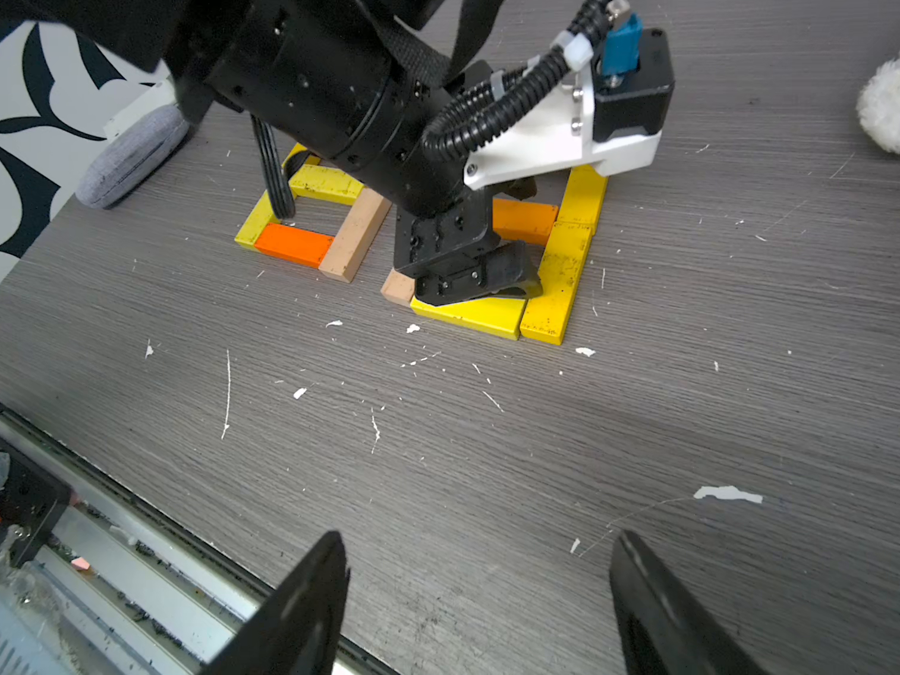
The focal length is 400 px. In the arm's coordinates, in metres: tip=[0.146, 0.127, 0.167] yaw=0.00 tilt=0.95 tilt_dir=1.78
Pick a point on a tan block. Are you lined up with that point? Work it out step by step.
Tan block: at (356, 233)
Spot straight below the gripper: (566, 540)
Gap right in the picture ≈ -0.166 m
Gap up in the picture ≈ 0.225 m
Picture right, in the arm's axes = (cos(yaw), sin(yaw)) = (cos(0.00), sin(0.00)) = (1.000, 0.000)
Picture up, in the arm's axes = (-sin(yaw), cos(yaw)) = (0.000, 1.000)
Move = gap right * picture right + gap up * picture up = -0.166 * (1.000, 0.000) + 0.225 * (0.000, 1.000) = (-0.166, 0.225) m
Target = tip + move = (0.146, 0.127) + (-0.166, 0.225) = (-0.020, 0.352) m
Distance to move = sqrt((-0.166)^2 + 0.225^2) = 0.280 m
Lined up (within 0.02 m)? 0.280 >= 0.02, so no
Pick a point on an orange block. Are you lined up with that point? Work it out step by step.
Orange block: at (293, 245)
Spot straight below the gripper: (566, 540)
Gap right in the picture ≈ -0.232 m
Gap up in the picture ≈ 0.225 m
Picture right, in the arm's axes = (cos(yaw), sin(yaw)) = (cos(0.00), sin(0.00)) = (1.000, 0.000)
Picture up, in the arm's axes = (-sin(yaw), cos(yaw)) = (0.000, 1.000)
Move = gap right * picture right + gap up * picture up = -0.232 * (1.000, 0.000) + 0.225 * (0.000, 1.000) = (-0.232, 0.225) m
Target = tip + move = (0.146, 0.127) + (-0.232, 0.225) = (-0.086, 0.352) m
Distance to move = sqrt((-0.232)^2 + 0.225^2) = 0.323 m
Lined up (within 0.02 m)? 0.323 >= 0.02, so no
